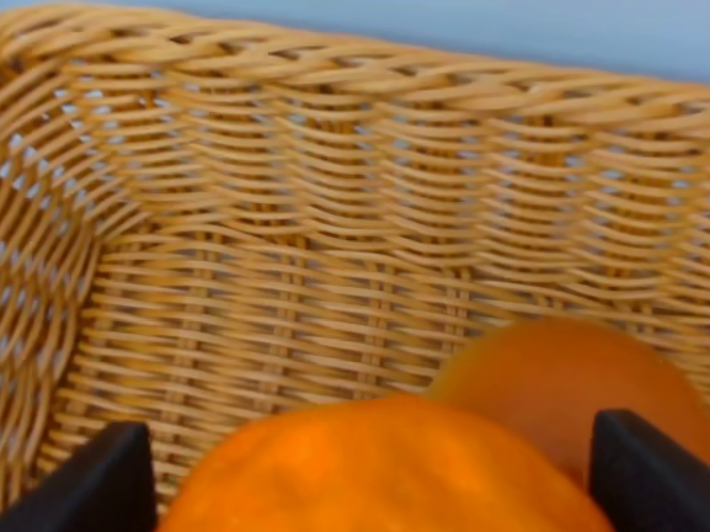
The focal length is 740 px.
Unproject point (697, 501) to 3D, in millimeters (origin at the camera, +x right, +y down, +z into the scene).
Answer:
(47, 32, 103)

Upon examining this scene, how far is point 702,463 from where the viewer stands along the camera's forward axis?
0.102m

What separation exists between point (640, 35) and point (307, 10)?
110 millimetres

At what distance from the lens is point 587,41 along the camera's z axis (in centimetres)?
24.5

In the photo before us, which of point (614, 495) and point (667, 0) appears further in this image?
point (667, 0)

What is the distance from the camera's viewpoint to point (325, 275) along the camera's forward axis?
245 mm

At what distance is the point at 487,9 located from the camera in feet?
0.804

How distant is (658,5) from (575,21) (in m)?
0.025

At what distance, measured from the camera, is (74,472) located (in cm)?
10.8

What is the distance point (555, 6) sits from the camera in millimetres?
241

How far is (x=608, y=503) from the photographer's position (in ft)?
0.395

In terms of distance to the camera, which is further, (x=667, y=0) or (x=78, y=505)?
(x=667, y=0)

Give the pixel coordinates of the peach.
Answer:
[569, 378]

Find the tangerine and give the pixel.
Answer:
(359, 464)

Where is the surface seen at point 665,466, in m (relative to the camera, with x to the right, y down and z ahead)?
(0.046, 0.029, 0.111)

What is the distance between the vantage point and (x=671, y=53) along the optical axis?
242 mm
